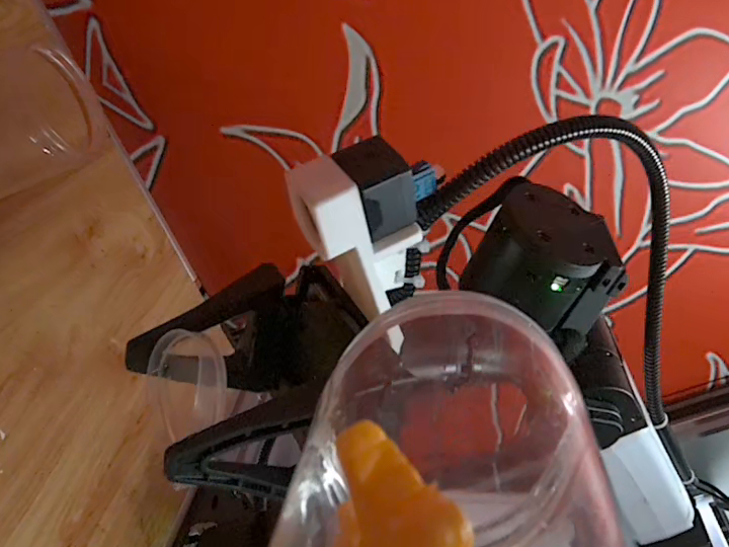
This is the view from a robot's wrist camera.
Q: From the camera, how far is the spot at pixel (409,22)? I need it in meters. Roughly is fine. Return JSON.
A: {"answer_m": 0.68}
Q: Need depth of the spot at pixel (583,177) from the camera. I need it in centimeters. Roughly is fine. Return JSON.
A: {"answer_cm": 71}
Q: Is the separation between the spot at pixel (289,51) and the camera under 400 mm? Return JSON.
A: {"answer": false}
